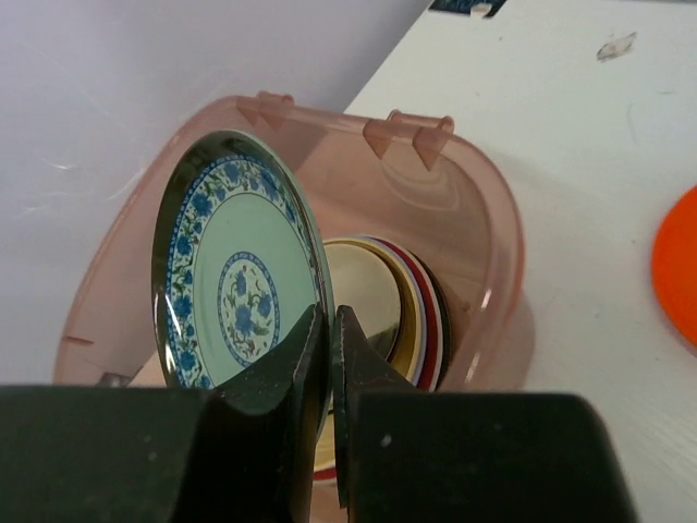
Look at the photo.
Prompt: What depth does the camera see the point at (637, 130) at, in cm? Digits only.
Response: 33.0

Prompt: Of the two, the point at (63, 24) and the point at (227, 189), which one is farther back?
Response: point at (63, 24)

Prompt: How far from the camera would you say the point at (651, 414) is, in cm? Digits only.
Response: 25.4

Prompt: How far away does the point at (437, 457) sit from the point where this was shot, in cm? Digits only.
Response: 3.1

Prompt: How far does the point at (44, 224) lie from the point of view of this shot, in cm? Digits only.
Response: 47.6

